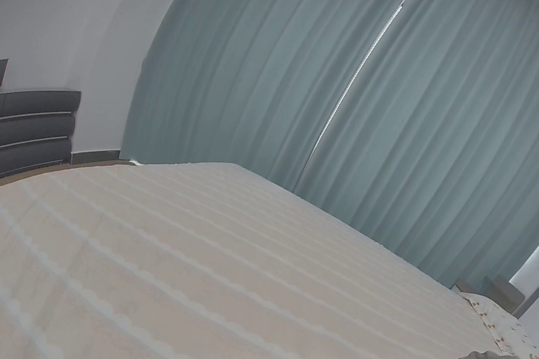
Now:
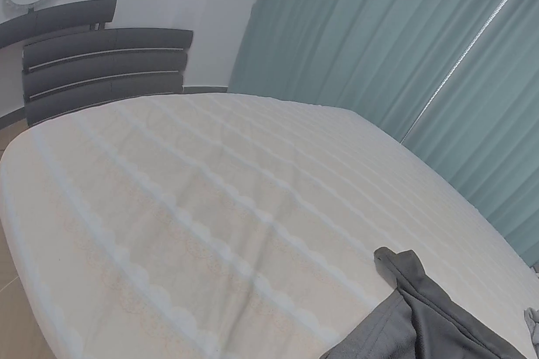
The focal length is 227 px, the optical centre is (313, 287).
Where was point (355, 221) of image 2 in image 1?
[122, 357]
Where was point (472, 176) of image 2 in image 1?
[373, 211]
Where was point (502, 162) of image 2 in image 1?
[402, 190]
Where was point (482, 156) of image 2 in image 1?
[381, 188]
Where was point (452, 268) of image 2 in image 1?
out of view
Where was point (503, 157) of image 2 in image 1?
[402, 184]
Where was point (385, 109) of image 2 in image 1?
[274, 155]
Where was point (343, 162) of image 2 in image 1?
[160, 239]
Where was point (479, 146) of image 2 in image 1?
[376, 178]
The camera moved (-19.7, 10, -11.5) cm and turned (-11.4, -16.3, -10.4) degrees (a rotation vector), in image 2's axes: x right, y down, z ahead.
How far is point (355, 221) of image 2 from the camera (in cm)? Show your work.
Same point in image 1: (122, 357)
Lens distortion: too large to triangulate
Depth by eye ≈ 33.9 cm
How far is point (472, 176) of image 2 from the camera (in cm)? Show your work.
Same point in image 1: (373, 211)
Lens distortion: too large to triangulate
Depth by eye ≈ 119.7 cm
